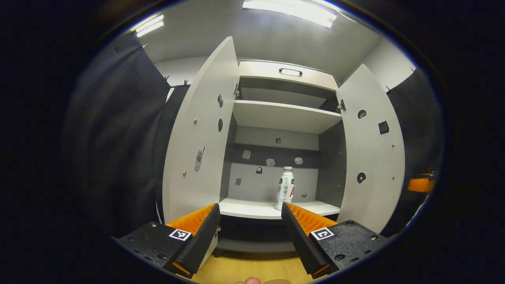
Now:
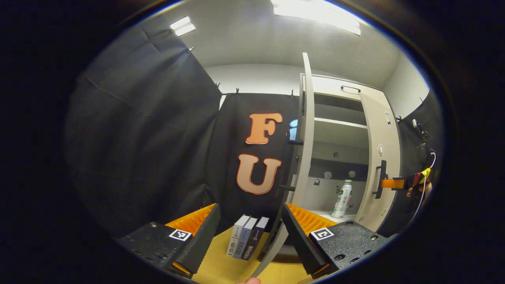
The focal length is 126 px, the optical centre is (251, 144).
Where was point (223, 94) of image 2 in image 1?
[171, 87]
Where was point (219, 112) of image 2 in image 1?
[165, 105]
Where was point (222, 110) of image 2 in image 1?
[168, 102]
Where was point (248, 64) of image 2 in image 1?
[204, 56]
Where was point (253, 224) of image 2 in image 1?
hidden
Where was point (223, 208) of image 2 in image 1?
hidden
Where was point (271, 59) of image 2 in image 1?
hidden
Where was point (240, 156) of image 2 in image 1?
hidden
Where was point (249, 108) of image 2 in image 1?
hidden
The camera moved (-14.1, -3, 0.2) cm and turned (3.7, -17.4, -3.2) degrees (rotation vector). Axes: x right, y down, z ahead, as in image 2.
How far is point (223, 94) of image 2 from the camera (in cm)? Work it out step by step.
In image 1: (171, 87)
Lens distortion: too large to triangulate
Depth ≈ 119.4 cm
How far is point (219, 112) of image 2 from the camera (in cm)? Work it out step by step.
In image 1: (165, 105)
Lens distortion: too large to triangulate
Depth ≈ 105.9 cm
